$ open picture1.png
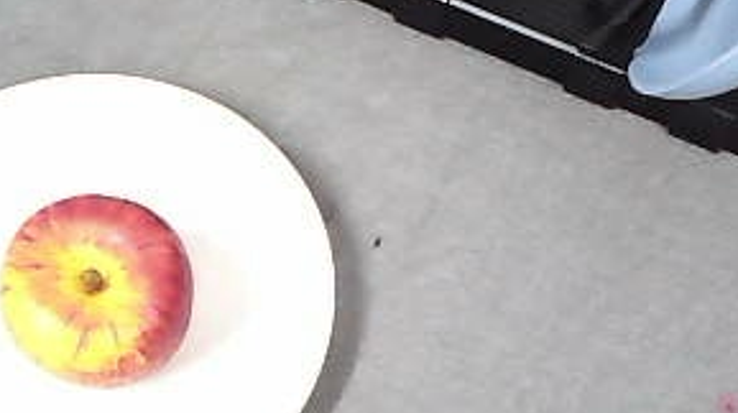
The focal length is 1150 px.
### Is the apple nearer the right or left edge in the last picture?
left

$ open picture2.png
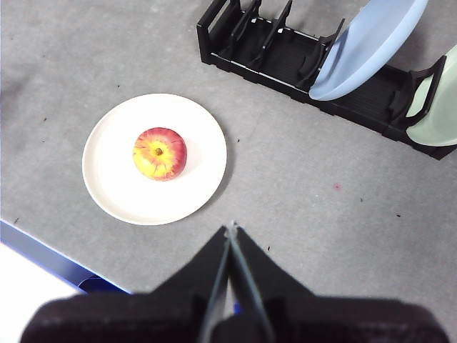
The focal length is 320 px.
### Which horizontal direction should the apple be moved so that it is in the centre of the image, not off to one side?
right

